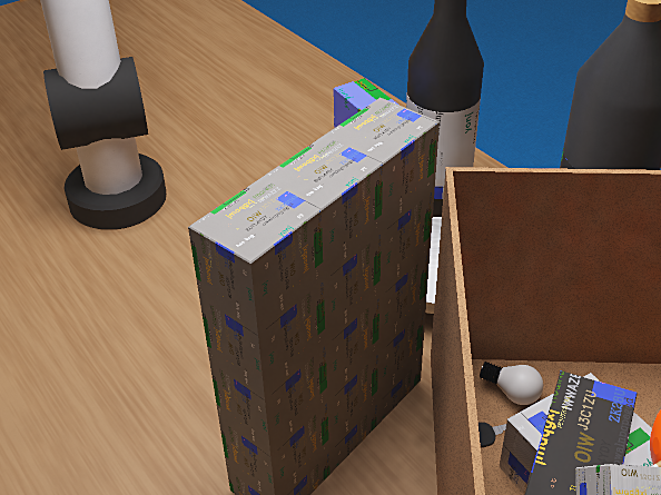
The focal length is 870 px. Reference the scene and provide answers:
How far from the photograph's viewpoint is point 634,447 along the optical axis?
65.9 centimetres

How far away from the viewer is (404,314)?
27.82 inches

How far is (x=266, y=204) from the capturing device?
0.545m

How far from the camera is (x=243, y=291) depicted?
1.730ft

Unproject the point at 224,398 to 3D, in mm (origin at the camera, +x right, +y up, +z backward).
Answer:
(-77, -109, -628)

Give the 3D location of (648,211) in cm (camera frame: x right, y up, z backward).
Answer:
(25.3, 2.8, -68.9)

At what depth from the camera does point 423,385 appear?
0.795 m

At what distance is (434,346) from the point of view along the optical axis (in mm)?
768

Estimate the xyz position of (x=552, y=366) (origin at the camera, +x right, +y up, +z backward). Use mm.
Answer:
(206, -110, -805)

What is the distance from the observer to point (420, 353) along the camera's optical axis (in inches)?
30.26

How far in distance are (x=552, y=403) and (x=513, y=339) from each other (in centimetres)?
11.5

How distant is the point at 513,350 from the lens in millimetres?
803

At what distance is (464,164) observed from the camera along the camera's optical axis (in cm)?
91.7

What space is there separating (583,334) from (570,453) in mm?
162
